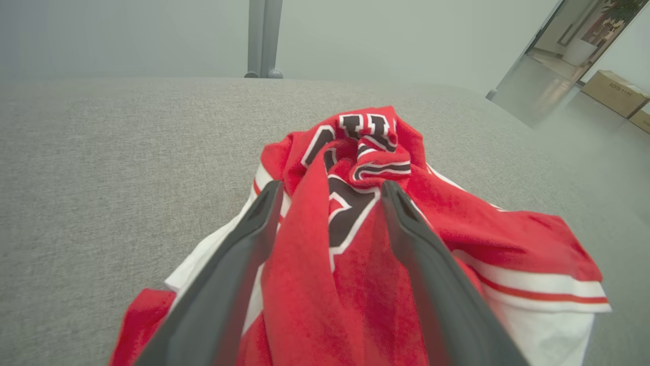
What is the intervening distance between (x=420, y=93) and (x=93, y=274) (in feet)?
1.33

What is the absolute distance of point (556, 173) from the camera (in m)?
0.32

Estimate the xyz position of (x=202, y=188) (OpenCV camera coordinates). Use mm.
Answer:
(-83, 9, 170)

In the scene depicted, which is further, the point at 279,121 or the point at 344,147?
the point at 279,121

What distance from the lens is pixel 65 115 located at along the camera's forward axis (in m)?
0.18

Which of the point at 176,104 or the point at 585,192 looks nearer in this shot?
the point at 176,104

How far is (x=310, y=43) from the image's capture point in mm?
503

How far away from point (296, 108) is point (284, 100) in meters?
0.02

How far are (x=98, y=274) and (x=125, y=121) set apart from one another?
0.403ft

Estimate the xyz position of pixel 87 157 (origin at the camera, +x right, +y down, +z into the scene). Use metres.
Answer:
(-0.161, -0.012, 0.163)

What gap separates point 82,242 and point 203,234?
6.2 centimetres

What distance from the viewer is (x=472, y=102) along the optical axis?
0.41 metres

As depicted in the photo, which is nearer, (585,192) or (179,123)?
(179,123)

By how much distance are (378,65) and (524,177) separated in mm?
421

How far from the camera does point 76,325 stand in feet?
0.35

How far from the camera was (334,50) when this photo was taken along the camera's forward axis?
0.53m

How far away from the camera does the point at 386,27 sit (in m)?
0.53

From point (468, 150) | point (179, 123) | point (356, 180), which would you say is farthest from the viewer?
point (468, 150)

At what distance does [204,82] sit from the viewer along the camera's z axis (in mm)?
249

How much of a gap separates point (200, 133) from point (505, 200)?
0.29 metres

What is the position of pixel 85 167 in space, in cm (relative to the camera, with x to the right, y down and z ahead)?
(-15.7, -0.5, 15.7)

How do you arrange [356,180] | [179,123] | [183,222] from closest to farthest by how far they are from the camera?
[356,180] → [183,222] → [179,123]

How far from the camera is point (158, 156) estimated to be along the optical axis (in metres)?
0.18
